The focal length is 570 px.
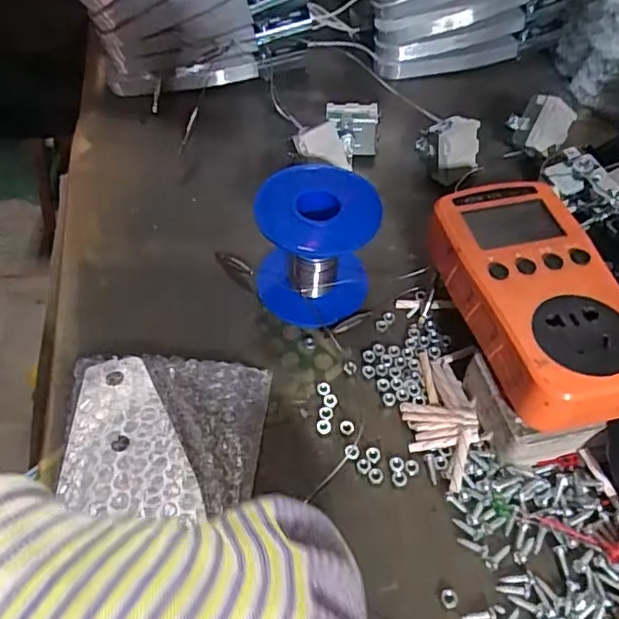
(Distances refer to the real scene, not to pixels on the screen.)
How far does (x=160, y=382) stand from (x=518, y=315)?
174mm

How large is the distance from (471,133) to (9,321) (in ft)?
3.786

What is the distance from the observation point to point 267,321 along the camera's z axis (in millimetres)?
329

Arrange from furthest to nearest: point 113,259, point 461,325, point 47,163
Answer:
point 47,163 > point 113,259 > point 461,325

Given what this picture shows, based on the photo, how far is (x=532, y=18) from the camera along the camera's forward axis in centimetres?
46.5

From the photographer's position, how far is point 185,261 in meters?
0.357

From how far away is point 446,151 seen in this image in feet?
1.238

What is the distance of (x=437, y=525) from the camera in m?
0.260

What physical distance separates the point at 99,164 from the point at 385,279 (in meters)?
0.221

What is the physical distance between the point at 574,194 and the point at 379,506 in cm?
23.9

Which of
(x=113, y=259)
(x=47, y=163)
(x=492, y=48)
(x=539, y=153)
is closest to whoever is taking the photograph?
(x=113, y=259)

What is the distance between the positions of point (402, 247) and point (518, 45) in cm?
24.4

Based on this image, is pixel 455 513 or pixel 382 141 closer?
pixel 455 513

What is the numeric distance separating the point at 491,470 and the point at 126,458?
0.169 meters

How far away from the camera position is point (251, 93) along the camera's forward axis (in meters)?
0.469

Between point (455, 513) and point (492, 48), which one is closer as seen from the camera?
point (455, 513)

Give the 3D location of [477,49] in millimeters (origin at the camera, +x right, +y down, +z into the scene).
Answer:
(138, -213, 468)

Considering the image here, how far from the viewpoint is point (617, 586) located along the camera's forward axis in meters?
0.243

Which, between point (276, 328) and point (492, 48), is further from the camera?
point (492, 48)

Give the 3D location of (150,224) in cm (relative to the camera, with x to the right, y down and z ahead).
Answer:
(-10.3, -5.6, 37.2)

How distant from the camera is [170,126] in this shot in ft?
1.414

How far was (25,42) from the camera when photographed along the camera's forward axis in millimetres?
817

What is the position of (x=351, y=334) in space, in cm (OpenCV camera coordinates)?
(2.3, 1.4, 32.1)
